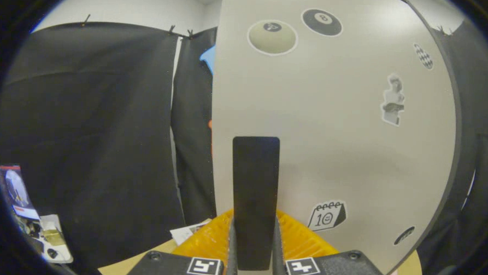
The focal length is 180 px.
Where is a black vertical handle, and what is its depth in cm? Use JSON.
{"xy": [255, 149], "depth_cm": 12.1}
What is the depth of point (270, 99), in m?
0.149
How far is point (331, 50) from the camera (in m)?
0.137
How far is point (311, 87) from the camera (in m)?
0.144
